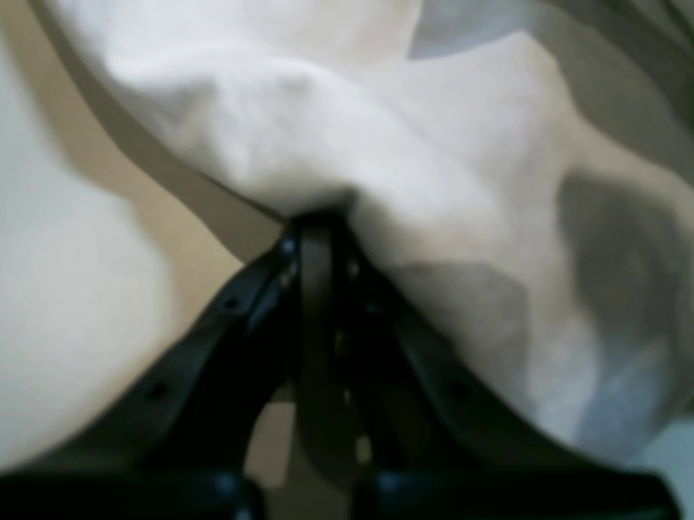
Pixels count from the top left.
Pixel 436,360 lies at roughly 7 centimetres from the camera.
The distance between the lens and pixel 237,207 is 12 centimetres.
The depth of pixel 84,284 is 11 centimetres.
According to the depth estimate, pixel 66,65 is 11 centimetres from the camera.
